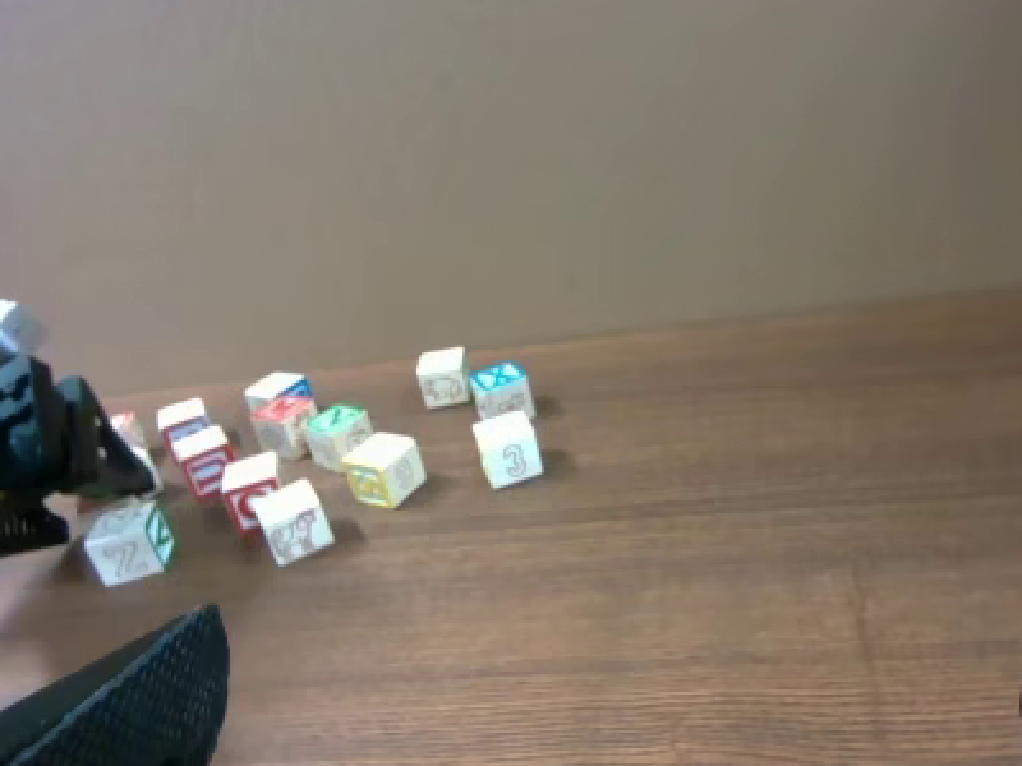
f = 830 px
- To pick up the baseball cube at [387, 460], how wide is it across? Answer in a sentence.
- That'd be about 4.5 cm.
